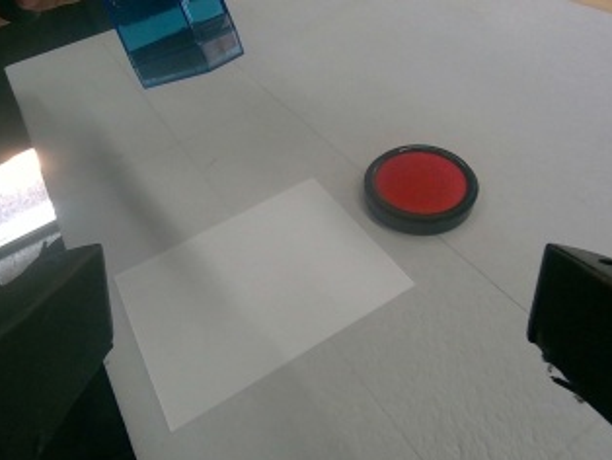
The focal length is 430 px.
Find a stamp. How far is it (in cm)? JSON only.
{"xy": [174, 36], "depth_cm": 16.0}
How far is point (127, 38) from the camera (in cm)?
16.9
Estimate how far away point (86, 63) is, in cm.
44.0
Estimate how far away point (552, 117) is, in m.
0.305
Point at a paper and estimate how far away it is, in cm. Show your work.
Location: (258, 287)
Endpoints: (143, 353), (361, 229)
Size in the image = √((361 − 143)² + (353 − 229)²) = 251 px
Actual size ≈ 14.6 cm
Depth = focal length × actual size ÷ size in the image = 430 × 14.6 ÷ 251 = 25.0 cm
